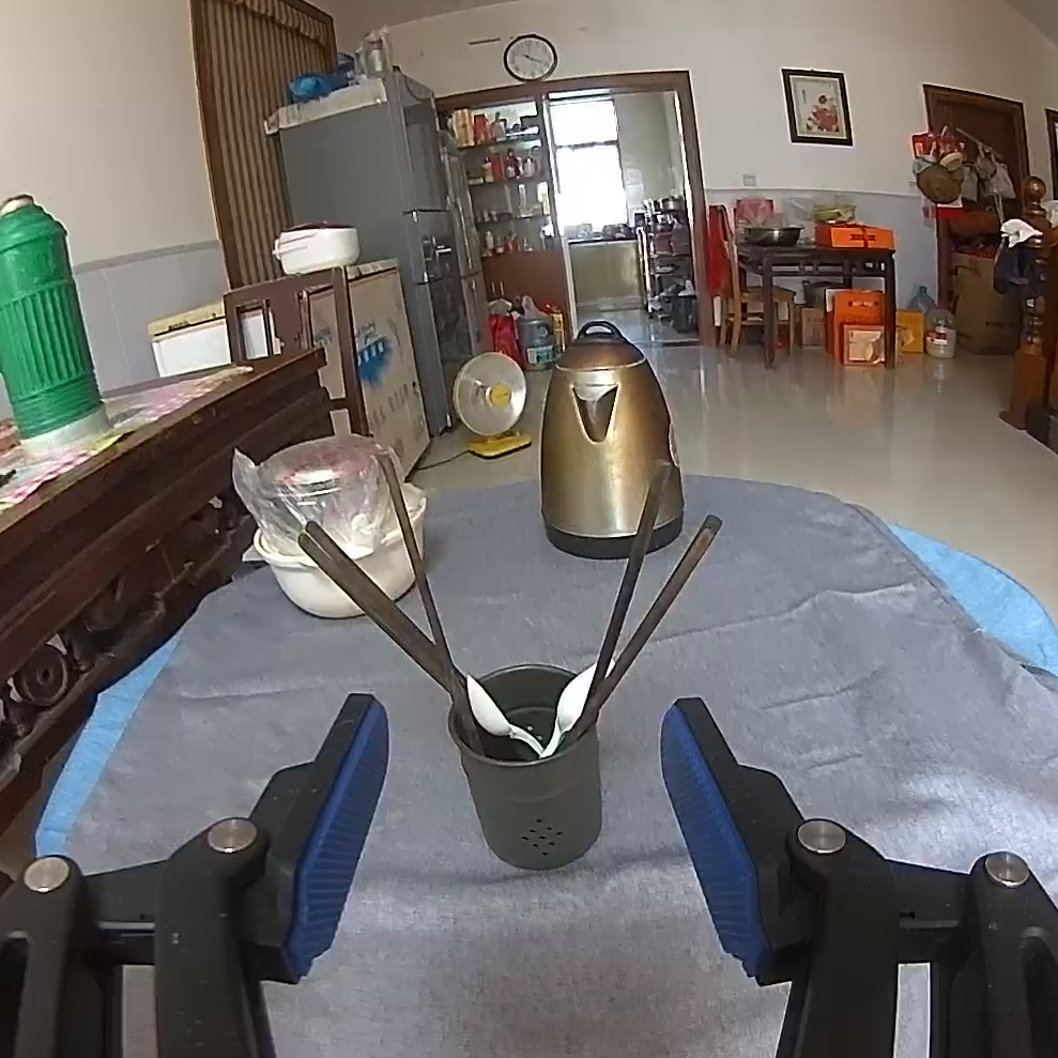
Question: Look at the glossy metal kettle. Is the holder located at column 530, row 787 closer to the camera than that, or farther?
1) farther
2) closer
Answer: 2) closer

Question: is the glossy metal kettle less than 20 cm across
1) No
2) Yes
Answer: 2) Yes

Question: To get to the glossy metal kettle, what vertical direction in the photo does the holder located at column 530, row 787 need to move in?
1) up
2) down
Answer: 1) up

